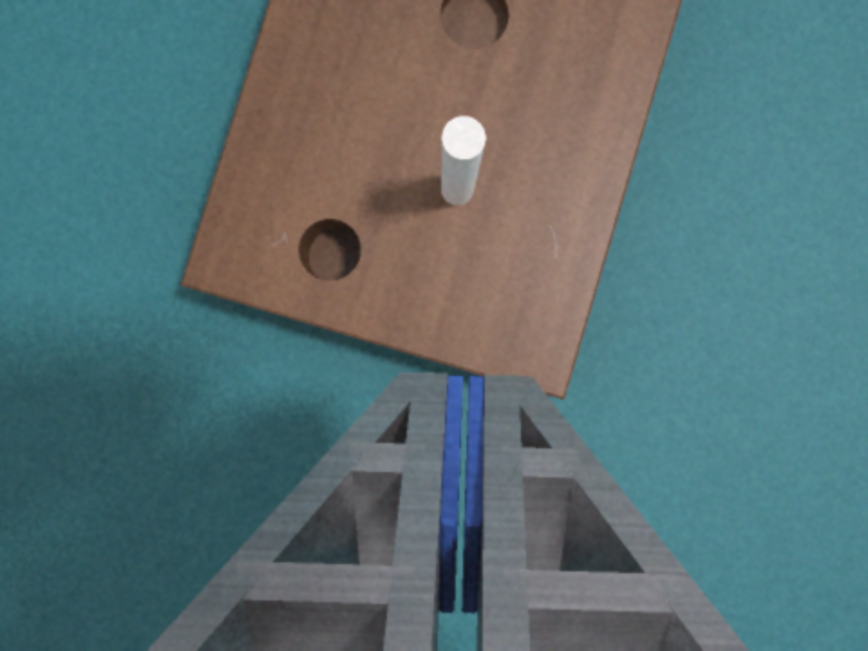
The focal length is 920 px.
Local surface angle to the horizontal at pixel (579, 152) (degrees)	0
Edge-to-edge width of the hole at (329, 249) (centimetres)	1
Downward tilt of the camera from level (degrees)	89
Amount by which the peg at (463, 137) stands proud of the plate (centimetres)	4
